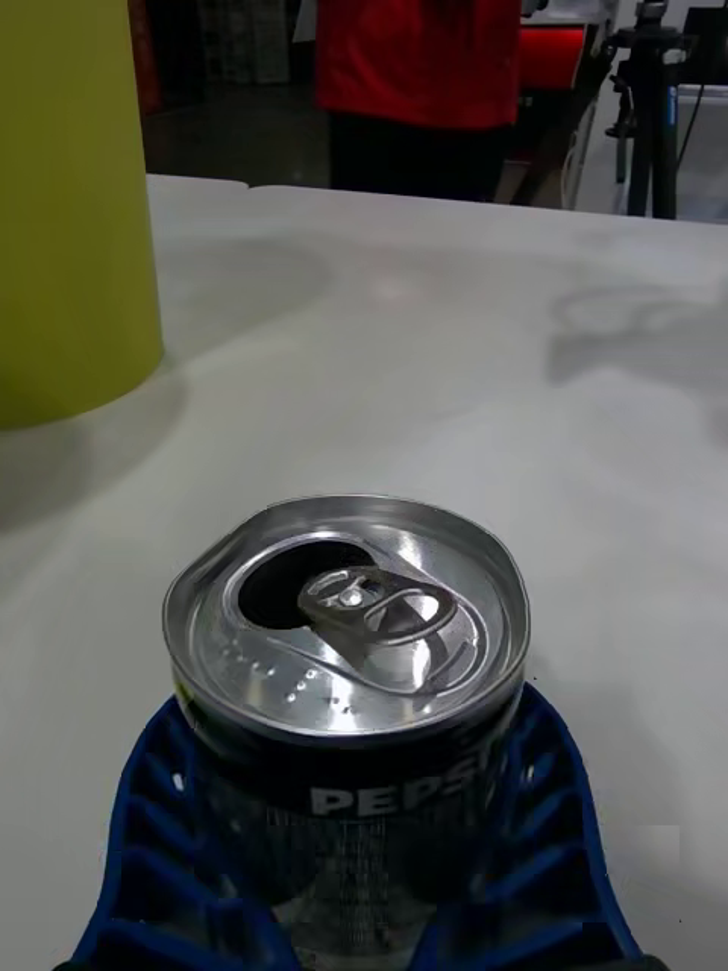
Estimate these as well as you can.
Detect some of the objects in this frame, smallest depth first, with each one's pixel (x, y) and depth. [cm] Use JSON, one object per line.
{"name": "yellow-green cylinder", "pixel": [79, 313], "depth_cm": 29.9}
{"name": "black tripod", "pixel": [646, 82], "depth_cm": 97.6}

